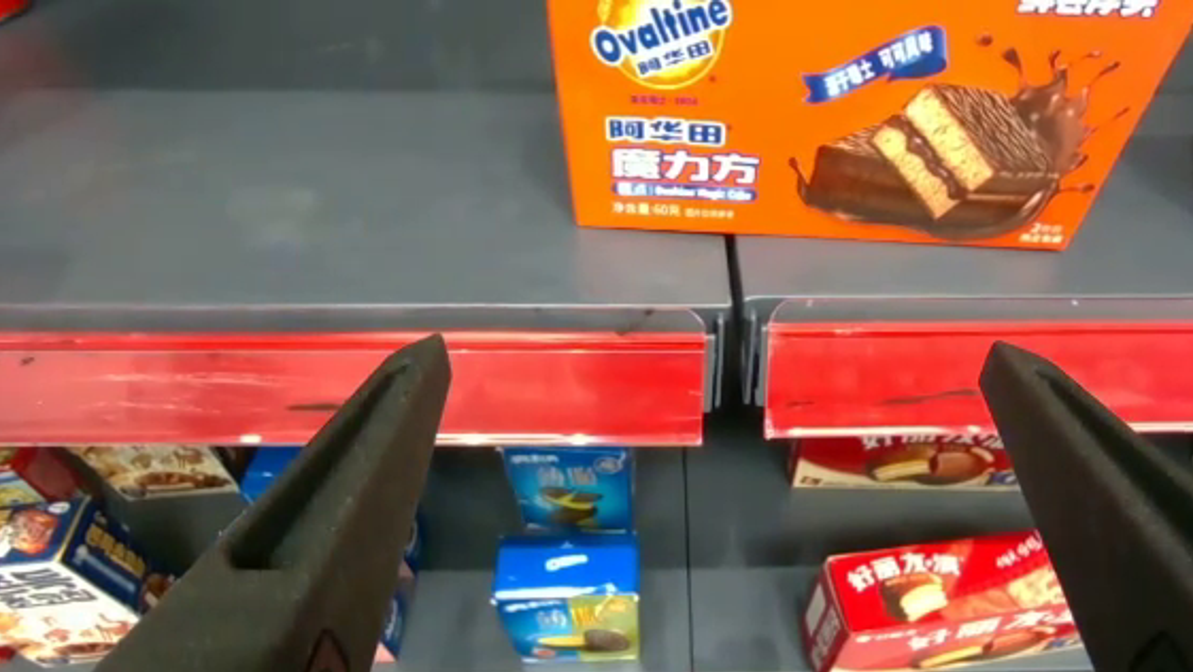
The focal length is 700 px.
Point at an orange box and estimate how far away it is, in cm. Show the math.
Pixel: (847, 118)
Endpoints: (562, 125), (1136, 125)
Size in pixels = 1136 - 562 = 574 px
Actual size ≈ 17.1 cm
Distance from the camera = focal length × actual size / size in pixels = 700 × 17.1 / 574 = 20.9 cm
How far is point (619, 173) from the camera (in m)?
0.23
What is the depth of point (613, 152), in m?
0.22
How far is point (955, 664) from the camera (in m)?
0.52
